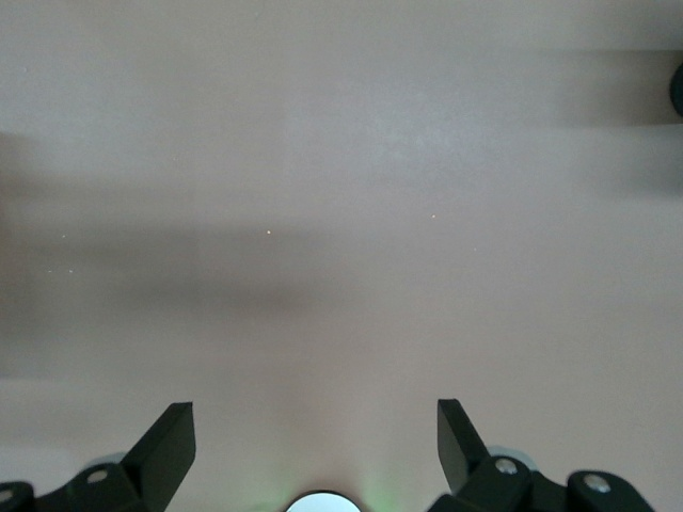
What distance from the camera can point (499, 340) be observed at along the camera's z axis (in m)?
0.66

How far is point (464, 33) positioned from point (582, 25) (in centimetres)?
15.9

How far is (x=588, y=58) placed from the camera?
56.6 cm

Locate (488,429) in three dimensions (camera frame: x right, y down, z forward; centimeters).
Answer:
(24.2, 28.9, 69.0)

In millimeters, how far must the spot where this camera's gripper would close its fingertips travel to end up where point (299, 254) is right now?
475

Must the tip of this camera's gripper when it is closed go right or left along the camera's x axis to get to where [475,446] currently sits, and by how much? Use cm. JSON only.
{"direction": "right", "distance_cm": 4.8}

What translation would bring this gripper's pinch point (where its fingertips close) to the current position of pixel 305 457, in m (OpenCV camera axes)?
(-0.055, 0.283, 0.543)

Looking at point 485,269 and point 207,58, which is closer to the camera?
point 207,58

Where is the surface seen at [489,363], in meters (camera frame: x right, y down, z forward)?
(0.234, 0.170, 0.665)

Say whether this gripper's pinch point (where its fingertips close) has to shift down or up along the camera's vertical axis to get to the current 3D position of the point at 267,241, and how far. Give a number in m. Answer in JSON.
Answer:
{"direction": "up", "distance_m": 0.084}

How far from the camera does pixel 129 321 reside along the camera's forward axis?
0.66 m

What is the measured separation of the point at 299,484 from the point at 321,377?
212mm

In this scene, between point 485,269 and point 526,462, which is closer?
point 485,269

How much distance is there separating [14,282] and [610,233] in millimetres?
927

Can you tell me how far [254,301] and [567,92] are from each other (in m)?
0.55

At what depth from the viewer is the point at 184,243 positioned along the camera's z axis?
2.068ft

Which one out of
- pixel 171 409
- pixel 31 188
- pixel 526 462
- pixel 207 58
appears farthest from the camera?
pixel 526 462

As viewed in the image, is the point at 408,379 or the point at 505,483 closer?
the point at 505,483

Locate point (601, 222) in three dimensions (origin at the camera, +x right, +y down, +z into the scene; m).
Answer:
(0.385, -0.053, 0.614)

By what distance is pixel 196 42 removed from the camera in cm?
56.9

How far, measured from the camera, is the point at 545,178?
23.67 inches

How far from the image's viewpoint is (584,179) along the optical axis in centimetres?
60.1

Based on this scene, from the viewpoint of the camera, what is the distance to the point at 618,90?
0.57 metres

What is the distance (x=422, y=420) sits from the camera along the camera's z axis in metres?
0.69

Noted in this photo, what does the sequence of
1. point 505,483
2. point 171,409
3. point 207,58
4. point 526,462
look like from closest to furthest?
point 505,483 → point 171,409 → point 207,58 → point 526,462

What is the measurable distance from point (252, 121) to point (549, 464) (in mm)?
742

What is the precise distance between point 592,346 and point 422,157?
0.41 meters
